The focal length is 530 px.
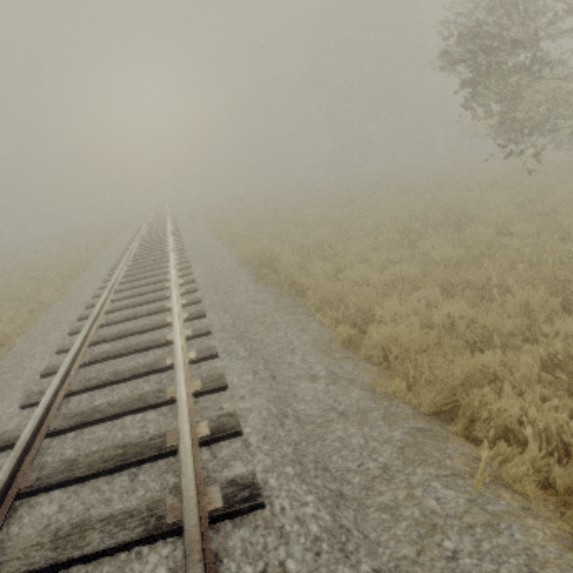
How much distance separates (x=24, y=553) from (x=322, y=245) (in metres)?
11.2

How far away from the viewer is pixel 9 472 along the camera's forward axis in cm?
458

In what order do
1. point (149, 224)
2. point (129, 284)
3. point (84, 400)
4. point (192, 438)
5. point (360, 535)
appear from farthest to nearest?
point (149, 224) > point (129, 284) > point (84, 400) > point (192, 438) > point (360, 535)

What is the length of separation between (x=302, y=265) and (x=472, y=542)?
10.5 m

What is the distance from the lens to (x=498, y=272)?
28.9 ft

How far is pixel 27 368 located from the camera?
8.53 meters

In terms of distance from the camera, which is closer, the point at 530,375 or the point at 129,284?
the point at 530,375

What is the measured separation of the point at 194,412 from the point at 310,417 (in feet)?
3.73

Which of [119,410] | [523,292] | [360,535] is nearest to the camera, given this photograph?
[360,535]

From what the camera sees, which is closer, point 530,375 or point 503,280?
point 530,375

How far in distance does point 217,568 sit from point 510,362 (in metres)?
4.06

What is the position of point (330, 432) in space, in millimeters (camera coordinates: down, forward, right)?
(1256, 5023, 368)

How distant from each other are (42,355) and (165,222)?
24.8 m

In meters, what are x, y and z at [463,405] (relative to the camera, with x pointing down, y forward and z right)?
(1.04, 5.20, 1.59)

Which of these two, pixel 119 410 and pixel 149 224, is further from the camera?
pixel 149 224

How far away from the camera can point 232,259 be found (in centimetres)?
1558

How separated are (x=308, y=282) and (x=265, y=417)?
6159mm

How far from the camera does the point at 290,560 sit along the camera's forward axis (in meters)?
3.40

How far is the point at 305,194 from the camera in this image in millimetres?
34353

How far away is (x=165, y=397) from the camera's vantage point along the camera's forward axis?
5942 mm

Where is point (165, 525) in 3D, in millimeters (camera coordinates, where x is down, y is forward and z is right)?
(1586, 3823, -836)

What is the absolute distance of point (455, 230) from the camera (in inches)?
559
